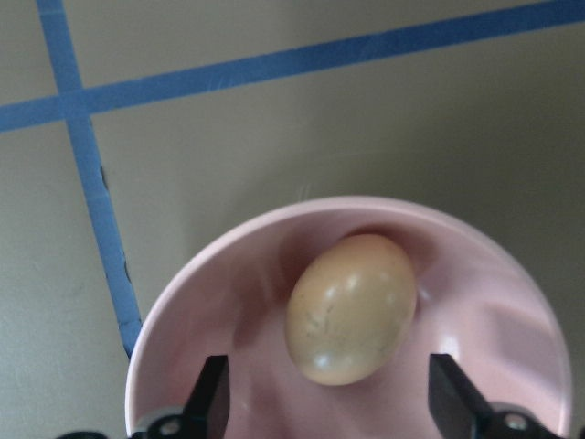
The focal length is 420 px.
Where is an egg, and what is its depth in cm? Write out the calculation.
Position in the image: (352, 309)
Opposite edges: (290, 355), (412, 266)
Apparent span = sqrt((412 - 290)^2 + (355 - 266)^2) = 151 px
Real span: about 5.6 cm
Depth = focal length * real span / apparent span = 420 * 5.6 / 151 = 15.6 cm
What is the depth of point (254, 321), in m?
0.17
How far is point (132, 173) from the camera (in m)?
0.17
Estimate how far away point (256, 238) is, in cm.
13.1
